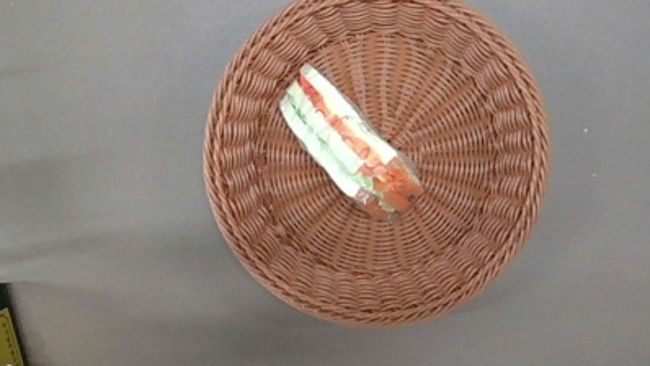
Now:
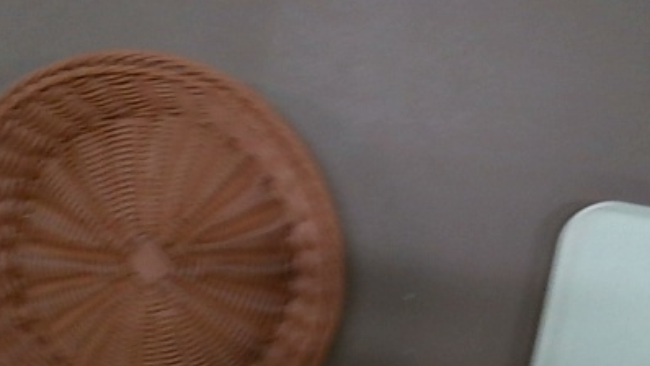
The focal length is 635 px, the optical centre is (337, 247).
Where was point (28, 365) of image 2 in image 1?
[299, 269]
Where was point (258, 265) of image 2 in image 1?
[464, 137]
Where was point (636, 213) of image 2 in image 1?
out of view
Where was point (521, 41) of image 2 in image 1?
out of view
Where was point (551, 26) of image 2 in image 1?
out of view
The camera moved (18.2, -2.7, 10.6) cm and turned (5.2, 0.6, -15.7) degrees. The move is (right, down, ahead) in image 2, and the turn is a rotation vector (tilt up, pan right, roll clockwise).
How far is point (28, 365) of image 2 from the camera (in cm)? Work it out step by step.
In image 1: (299, 269)
Lens distortion: small
Without the rotation = (299, 269) rotated by (-5.2, -0.6, 15.7) degrees = (280, 314)
Shift in x = 280 - 28 = 252 px
Pixels from centre = 280 - 337 = -57 px
Depth = (focal length * move right - pixels from centre * move ahead) / shift = (635 * 18.2 - (-57) * 10.6) / 252 = (11557 - (-604.2)) / 252 = 12161.2 / 252 = 48.3 cm
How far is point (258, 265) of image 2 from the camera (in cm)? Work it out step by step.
In image 1: (464, 137)
Lens distortion: small
Without the rotation = (464, 137) rotated by (-5.2, -0.6, 15.7) degrees = (473, 232)
Shift in x = 473 - 258 = 215 px
Pixels from centre = 473 - 337 = 136 px
Depth = (focal length * move right - pixels from centre * move ahead) / shift = (635 * 18.2 - 136 * 10.6) / 215 = (11557 - 1441.6) / 215 = 10115.4 / 215 = 47.0 cm
